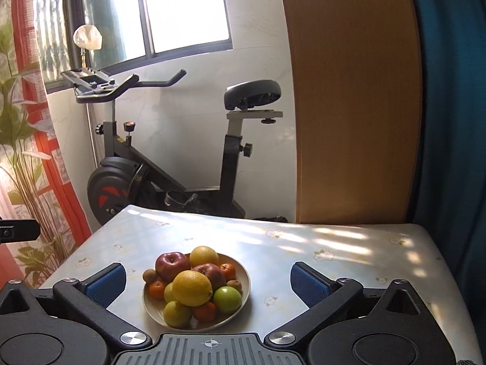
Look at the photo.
What's the distance from my viewpoint to the orange at <205, 312>? Answer in a sentence.
Answer: Its depth is about 377 millimeters.
Grasp planning: width of the green apple at <228, 300>? Tell me briefly.
Answer: roughly 43 millimeters
